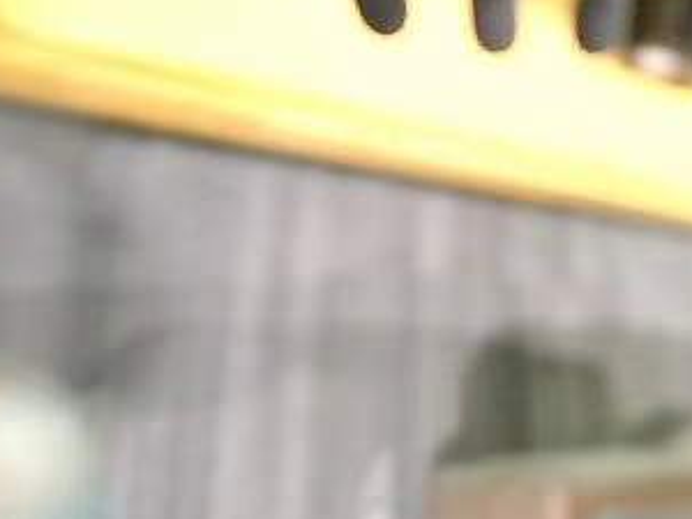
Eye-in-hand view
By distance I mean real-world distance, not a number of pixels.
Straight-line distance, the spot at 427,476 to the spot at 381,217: twenty-two centimetres.
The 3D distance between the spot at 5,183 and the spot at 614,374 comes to fifty-four centimetres.
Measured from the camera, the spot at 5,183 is fifty centimetres away.
